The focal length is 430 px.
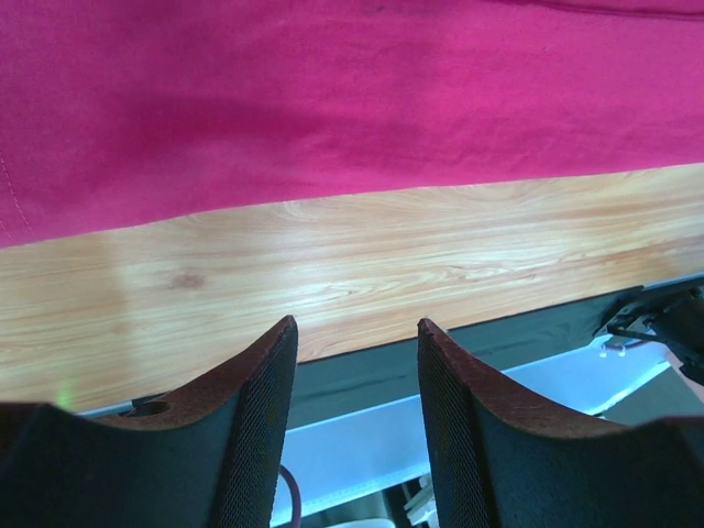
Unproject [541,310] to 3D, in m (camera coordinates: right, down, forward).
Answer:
(0.172, 0.041, 0.404)

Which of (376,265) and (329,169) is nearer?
(329,169)

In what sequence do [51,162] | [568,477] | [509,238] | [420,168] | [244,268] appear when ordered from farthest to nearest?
1. [509,238]
2. [244,268]
3. [420,168]
4. [51,162]
5. [568,477]

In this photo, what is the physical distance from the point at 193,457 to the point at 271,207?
0.15 meters

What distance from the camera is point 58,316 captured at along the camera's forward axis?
208mm

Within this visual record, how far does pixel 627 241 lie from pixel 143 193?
362 millimetres

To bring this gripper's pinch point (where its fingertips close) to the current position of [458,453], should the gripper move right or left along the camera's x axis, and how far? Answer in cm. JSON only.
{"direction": "right", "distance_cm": 2.1}

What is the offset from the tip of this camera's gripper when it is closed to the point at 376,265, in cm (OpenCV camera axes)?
(1.2, -2.1, 11.5)

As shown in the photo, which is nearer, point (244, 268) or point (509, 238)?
point (244, 268)

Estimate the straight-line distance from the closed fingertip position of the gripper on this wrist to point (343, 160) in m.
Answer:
0.07

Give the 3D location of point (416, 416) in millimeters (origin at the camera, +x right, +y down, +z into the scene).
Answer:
(68, 180, 516)

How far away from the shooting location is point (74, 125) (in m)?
0.13

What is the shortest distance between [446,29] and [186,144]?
105 mm

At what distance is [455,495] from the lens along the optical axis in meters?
0.09

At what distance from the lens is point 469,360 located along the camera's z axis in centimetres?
10.3

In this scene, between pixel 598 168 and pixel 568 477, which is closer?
pixel 568 477

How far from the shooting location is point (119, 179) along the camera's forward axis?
0.15 m

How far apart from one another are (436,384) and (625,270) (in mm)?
375

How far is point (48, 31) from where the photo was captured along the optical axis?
119 mm

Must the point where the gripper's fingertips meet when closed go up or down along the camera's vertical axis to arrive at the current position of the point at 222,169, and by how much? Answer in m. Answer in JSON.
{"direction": "up", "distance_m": 0.058}

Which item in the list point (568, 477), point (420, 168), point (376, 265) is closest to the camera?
point (568, 477)

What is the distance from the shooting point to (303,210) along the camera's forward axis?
20.9 centimetres

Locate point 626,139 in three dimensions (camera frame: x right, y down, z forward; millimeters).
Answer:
(149, -72, 237)

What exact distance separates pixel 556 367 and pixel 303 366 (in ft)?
1.28

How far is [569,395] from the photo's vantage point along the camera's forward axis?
0.73 meters

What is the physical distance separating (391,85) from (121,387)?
246 millimetres

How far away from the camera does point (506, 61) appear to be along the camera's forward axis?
0.18 m
